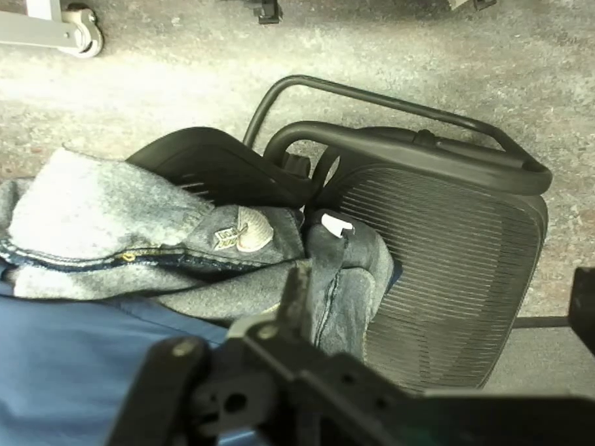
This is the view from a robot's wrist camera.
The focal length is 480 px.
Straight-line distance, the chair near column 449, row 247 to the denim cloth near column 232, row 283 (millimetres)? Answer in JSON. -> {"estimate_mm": 556}
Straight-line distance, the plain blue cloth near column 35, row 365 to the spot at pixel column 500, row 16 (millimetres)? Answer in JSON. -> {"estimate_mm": 1161}
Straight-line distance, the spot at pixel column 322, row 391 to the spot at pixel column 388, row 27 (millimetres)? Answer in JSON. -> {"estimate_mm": 1170}
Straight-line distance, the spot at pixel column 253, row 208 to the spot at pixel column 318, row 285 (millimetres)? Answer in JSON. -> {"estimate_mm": 120}
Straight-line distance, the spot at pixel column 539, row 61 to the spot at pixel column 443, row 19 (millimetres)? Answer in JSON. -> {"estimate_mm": 260}
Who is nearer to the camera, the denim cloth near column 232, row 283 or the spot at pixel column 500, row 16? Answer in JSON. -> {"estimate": "denim cloth near column 232, row 283"}
